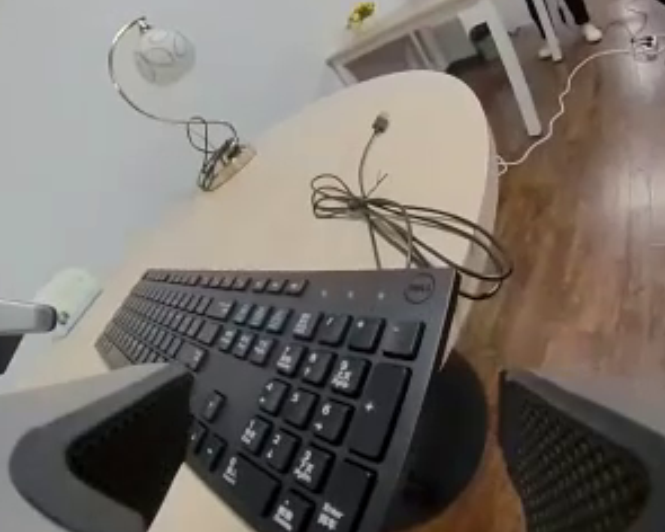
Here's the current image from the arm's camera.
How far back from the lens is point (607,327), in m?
approximately 0.755 m

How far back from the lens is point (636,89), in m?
approximately 1.141 m

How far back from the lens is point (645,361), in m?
approximately 0.643 m

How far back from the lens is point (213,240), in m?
approximately 0.463 m

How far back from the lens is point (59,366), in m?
approximately 0.492 m

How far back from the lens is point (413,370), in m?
approximately 0.140 m

